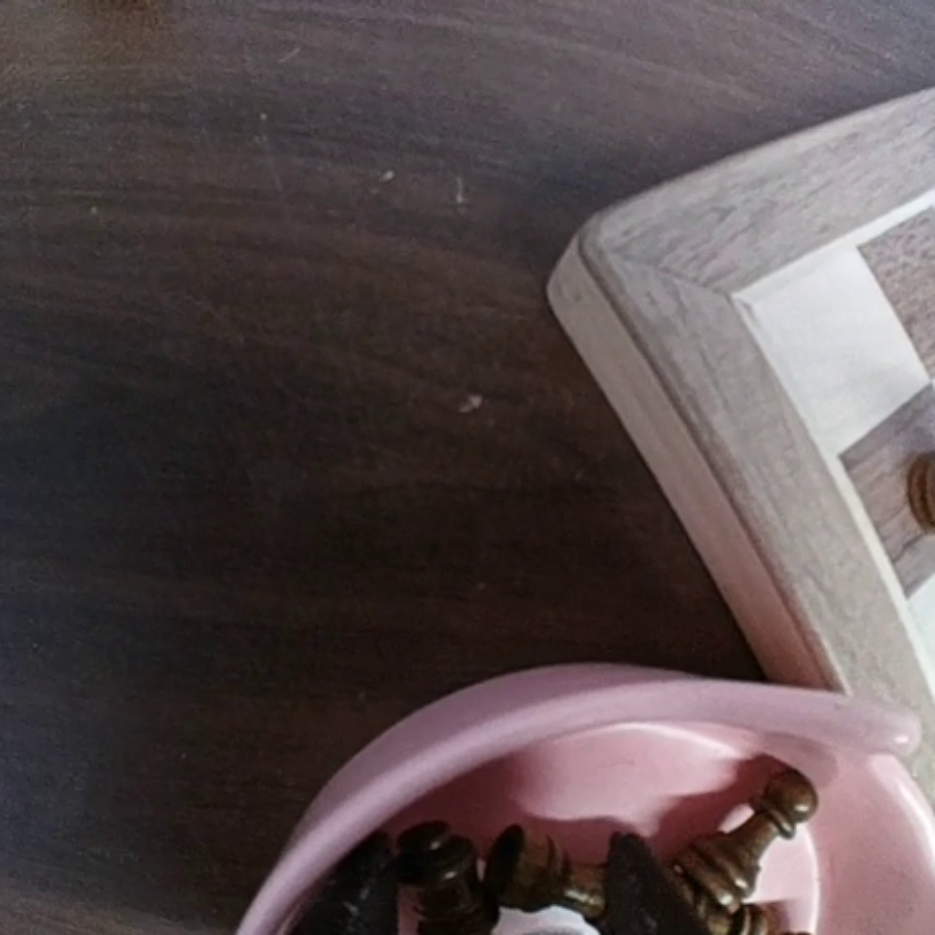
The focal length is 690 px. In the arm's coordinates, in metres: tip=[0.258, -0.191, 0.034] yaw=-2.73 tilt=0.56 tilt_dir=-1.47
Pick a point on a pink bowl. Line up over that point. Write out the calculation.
Pink bowl: at (583, 752)
Spot straight below the gripper: (499, 854)
Gap right in the image ≈ 0.015 m
Gap up in the image ≈ 0.014 m
Image right, in the arm's axes = (cos(yaw), sin(yaw)) = (cos(-2.73), sin(-2.73)) = (-0.916, -0.400)
Image up, in the arm's axes = (-sin(yaw), cos(yaw)) = (0.400, -0.916)
Move = gap right · image right + gap up · image up = 0.015 · (-0.916, -0.400) + 0.014 · (0.400, -0.916) = (-0.008, -0.019) m
New position = tip + move = (0.258, -0.191) + (-0.008, -0.019) = (0.250, -0.210) m
Length of the move = √((-0.008)² + (-0.019)²) = 0.021 m
Already lined up (within 0.02 m)? 0.021 ≥ 0.02, so no
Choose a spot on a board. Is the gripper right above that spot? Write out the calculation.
Board: at (791, 320)
Spot straight below the gripper: (499, 854)
Gap right in the image ≈ 0.050 m
Gap up in the image ≈ 0.087 m
Image right, in the arm's axes = (cos(yaw), sin(yaw)) = (cos(-2.73), sin(-2.73)) = (-0.916, -0.400)
Image up, in the arm's axes = (-sin(yaw), cos(yaw)) = (0.400, -0.916)
Move = gap right · image right + gap up · image up = 0.050 · (-0.916, -0.400) + 0.087 · (0.400, -0.916) = (-0.011, -0.100) m
New position = tip + move = (0.258, -0.191) + (-0.011, -0.100) = (0.247, -0.291) m
Length of the move = √((-0.011)² + (-0.100)²) = 0.101 m
Lined up (within 0.02 m)? 0.101 ≥ 0.02, so no
